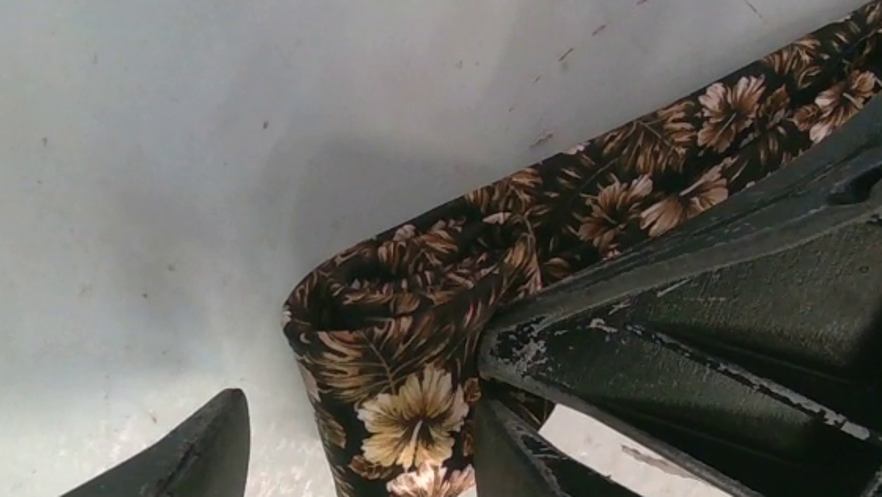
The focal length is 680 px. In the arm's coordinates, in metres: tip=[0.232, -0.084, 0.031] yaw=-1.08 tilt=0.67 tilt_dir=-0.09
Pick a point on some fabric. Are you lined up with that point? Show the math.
Fabric: pixel (392, 309)
Where the gripper would land if lowered straight down: (355, 413)
Gap right in the image ≈ 0.007 m
Gap up in the image ≈ 0.024 m
Image right, in the arm's axes = (cos(yaw), sin(yaw)) = (cos(-1.08), sin(-1.08)) = (0.471, -0.882)
Image up, in the arm's axes = (-sin(yaw), cos(yaw)) = (0.882, 0.471)
Move = gap right × image right + gap up × image up = 0.007 × (0.471, -0.882) + 0.024 × (0.882, 0.471) = (0.024, 0.005) m
Target = tip + move = (0.232, -0.084) + (0.024, 0.005) = (0.256, -0.079) m
Length of the move = √(0.024² + 0.005²) = 0.025 m
Lined up (within 0.02 m)? 0.025 ≥ 0.02, so no
